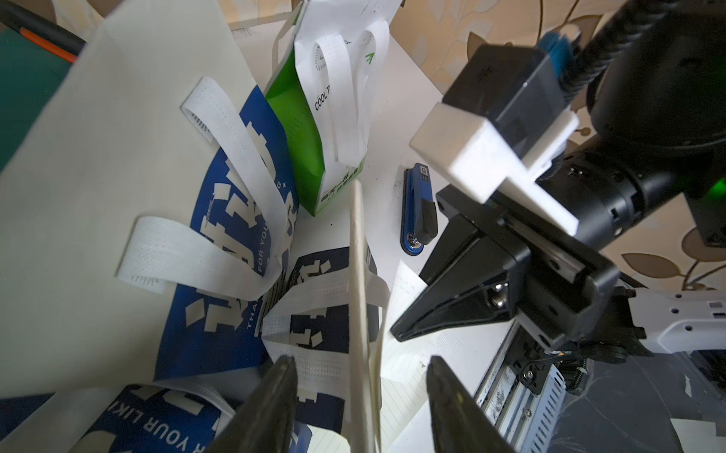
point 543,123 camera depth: 4.0 in
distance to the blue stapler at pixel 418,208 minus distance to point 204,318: 9.8 in
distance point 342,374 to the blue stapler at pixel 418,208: 11.1 in
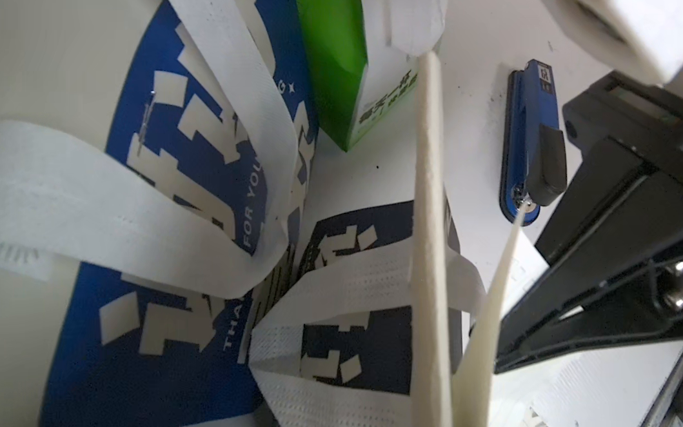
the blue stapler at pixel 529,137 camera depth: 14.6 in
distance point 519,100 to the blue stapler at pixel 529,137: 2.0 in
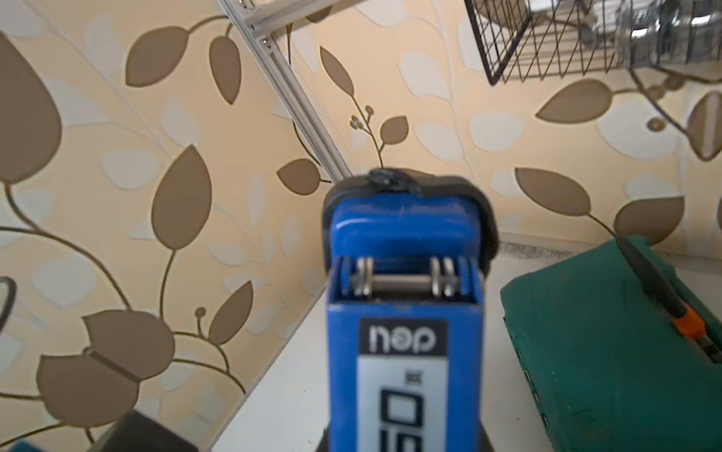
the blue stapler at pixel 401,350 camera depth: 2.1 in
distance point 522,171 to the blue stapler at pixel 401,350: 20.2 in
